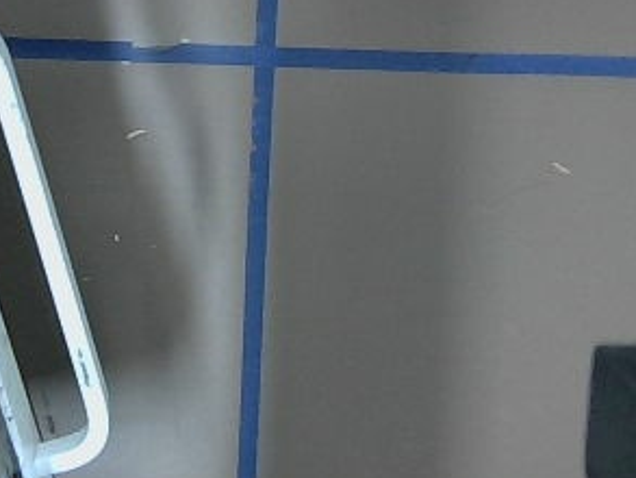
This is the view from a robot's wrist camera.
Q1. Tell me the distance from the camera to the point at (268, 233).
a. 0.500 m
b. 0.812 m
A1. a. 0.500 m

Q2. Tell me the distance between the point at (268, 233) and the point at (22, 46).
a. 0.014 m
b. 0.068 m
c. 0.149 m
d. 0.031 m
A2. c. 0.149 m

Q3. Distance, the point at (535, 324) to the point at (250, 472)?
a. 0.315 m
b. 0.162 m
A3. b. 0.162 m

